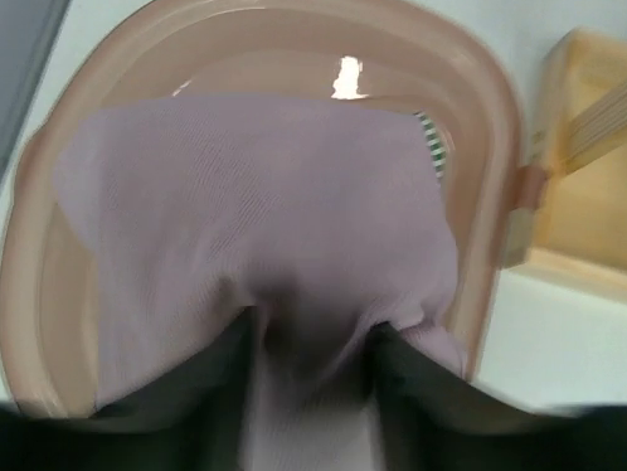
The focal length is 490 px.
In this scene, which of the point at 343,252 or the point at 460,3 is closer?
the point at 343,252

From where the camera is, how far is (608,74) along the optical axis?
0.501 meters

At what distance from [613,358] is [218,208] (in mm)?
464

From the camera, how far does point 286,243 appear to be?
140mm

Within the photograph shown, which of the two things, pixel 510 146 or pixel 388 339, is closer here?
pixel 388 339

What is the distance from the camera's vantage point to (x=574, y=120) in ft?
1.456

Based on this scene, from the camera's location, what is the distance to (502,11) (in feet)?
1.750

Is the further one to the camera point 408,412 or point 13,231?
point 13,231

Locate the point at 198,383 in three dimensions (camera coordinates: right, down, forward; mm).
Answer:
(-21, 27, 87)

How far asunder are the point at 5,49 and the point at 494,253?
487 mm

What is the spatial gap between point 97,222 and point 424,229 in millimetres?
103

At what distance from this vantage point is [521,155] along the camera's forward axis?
38.3 centimetres

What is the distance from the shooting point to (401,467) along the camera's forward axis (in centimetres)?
10.1

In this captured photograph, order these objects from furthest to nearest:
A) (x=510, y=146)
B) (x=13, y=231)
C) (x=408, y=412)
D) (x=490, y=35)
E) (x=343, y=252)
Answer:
(x=490, y=35), (x=510, y=146), (x=13, y=231), (x=343, y=252), (x=408, y=412)

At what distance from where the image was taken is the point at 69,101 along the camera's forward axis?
14.35 inches

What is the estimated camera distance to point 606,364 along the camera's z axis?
457mm

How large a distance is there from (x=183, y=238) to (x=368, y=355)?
0.064 metres

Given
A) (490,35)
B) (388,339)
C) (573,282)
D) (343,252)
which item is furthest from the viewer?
(490,35)

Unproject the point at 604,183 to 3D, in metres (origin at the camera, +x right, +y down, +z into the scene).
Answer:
(0.296, -0.053, 0.492)

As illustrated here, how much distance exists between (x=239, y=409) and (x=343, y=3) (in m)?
0.376

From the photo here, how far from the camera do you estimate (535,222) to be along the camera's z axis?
42.9cm

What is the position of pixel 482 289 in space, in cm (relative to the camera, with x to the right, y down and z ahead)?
(12.7, 4.0, 36.4)

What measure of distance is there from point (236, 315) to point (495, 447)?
0.308 feet
